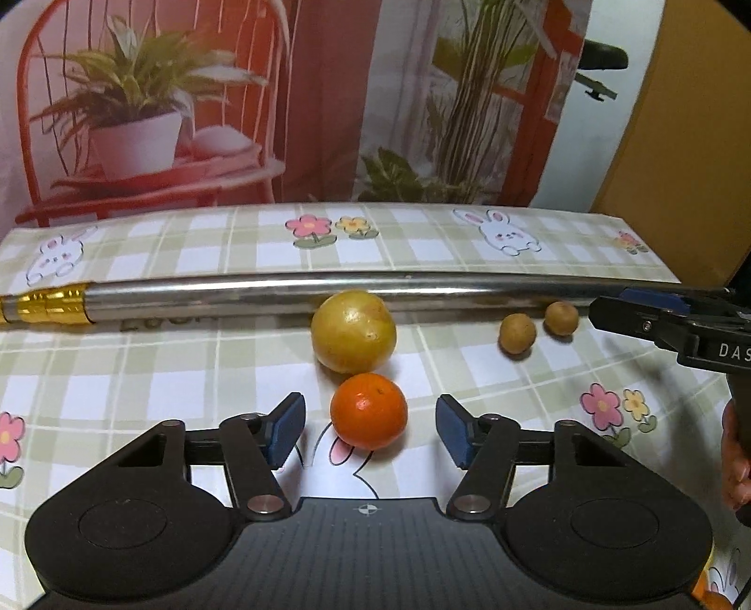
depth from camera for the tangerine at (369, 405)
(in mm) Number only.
146
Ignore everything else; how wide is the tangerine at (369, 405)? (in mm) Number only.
34
